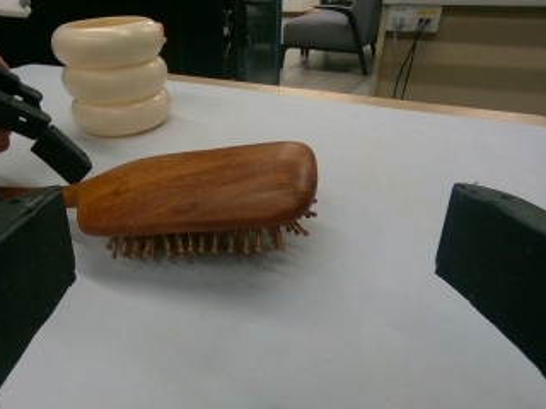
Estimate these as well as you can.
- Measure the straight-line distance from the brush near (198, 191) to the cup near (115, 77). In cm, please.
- 20.8 cm
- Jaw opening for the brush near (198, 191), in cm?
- 5.8 cm
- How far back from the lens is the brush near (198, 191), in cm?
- 18.1 cm
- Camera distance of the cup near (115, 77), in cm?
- 33.5 cm
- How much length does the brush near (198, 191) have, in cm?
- 12.3 cm
